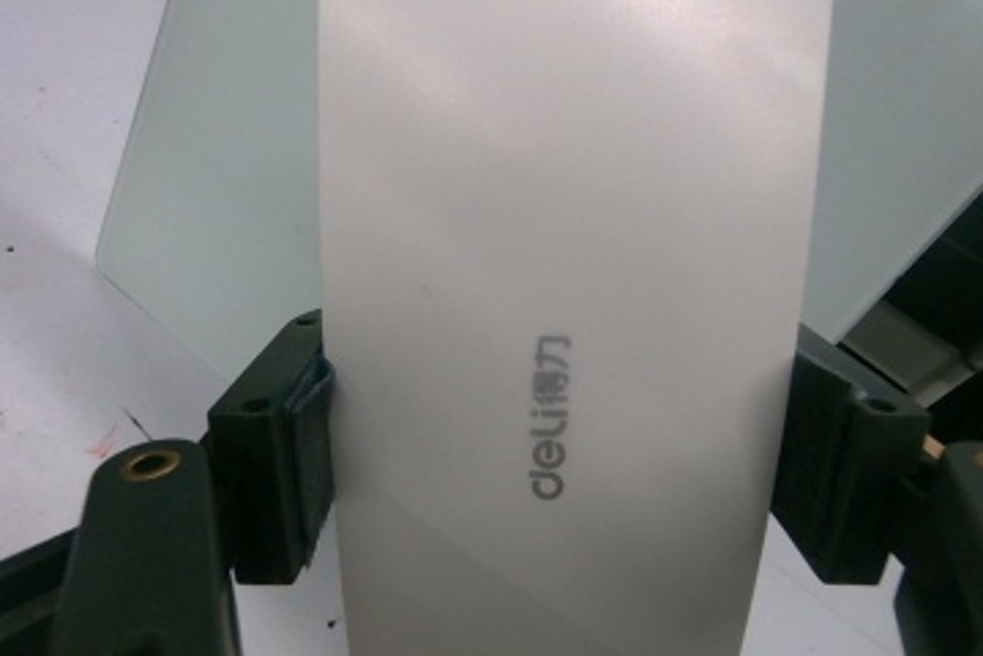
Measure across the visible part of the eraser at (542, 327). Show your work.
Actual size ≈ 6.5 cm
Edge pixels: (326, 327), (795, 327)
Size in the image = 795 − 326 = 469 px
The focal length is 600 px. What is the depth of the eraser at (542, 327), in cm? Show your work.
Depth = focal length × actual size / size in the image = 600 × 6.5 / 469 = 8.3 cm
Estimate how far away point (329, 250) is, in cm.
8.2
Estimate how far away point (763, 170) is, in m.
0.077
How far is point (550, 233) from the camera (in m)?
0.079
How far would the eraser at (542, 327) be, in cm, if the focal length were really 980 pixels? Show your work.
Depth = focal length × actual size / size in the image = 980 × 6.5 / 469 = 13.6 cm
